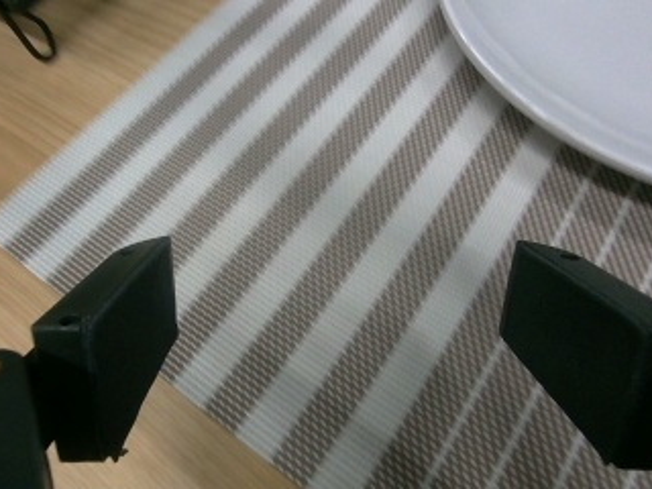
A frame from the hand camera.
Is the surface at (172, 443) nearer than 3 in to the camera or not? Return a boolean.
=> False
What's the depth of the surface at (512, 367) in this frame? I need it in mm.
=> 122 mm
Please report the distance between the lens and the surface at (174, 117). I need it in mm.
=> 165 mm
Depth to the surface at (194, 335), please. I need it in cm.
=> 12.8 cm
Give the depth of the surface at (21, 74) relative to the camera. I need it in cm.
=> 17.9 cm
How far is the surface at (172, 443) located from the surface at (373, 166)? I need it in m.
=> 0.105 m
